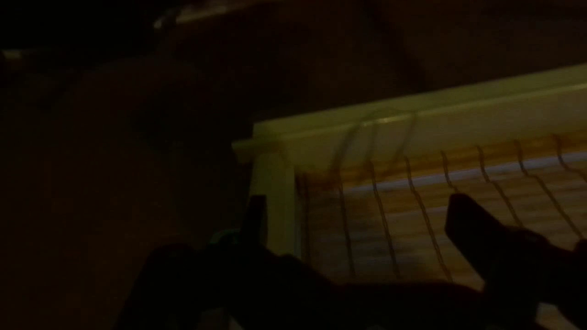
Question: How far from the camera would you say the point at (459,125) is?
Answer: ~47.6 cm

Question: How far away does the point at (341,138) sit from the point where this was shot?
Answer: ~49.4 cm

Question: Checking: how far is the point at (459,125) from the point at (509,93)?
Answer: ~7.3 cm

